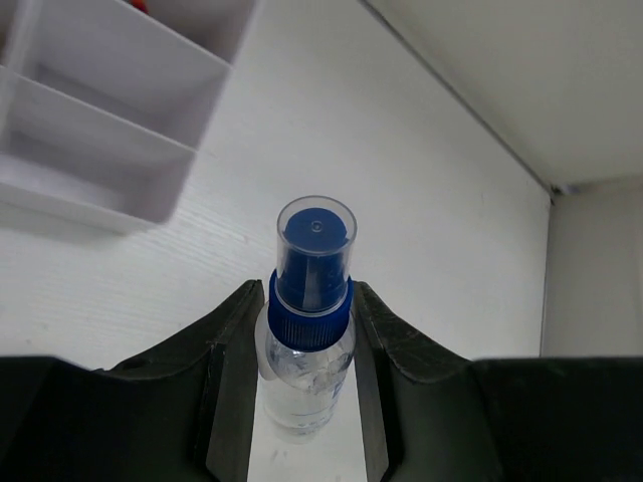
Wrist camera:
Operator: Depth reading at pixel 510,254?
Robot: Estimated at 68.9 centimeters.
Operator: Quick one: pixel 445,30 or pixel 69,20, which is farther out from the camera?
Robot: Pixel 445,30 is more distant.
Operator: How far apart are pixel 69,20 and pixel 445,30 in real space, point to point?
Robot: About 46.7 centimeters.
